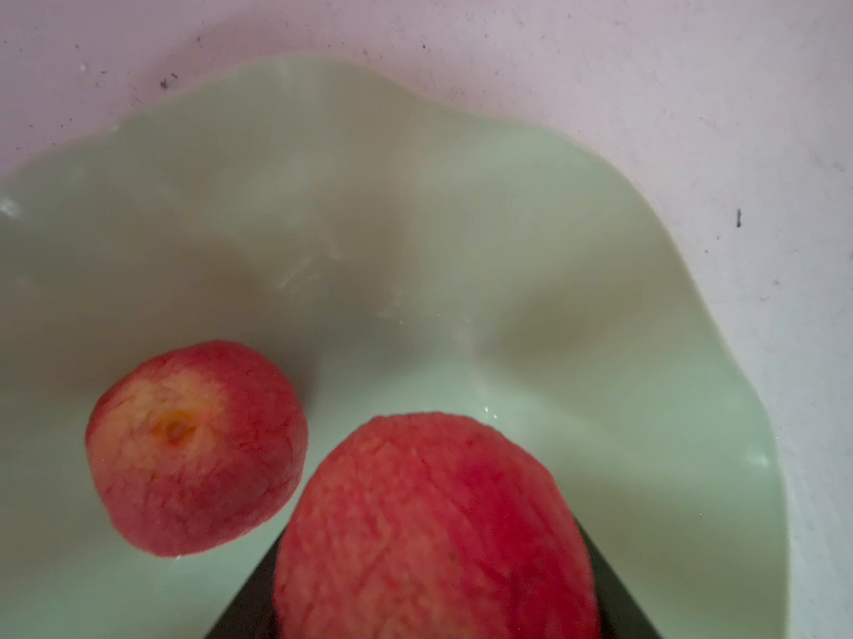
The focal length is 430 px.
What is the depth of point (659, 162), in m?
0.163
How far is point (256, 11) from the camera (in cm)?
16.1
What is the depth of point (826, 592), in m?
0.160
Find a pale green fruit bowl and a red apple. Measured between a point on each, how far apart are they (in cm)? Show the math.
Pale green fruit bowl: at (93, 252), depth: about 11.5 cm
Red apple: at (194, 439), depth: about 10.6 cm
Gap across the image: about 5.5 cm
Depth gap = 11.5 - 10.6 = 0.9 cm
Straight-line distance = sqrt(gap across the image^2 + depth gap^2) = sqrt(5.5^2 + 0.9^2) = 5.6 cm
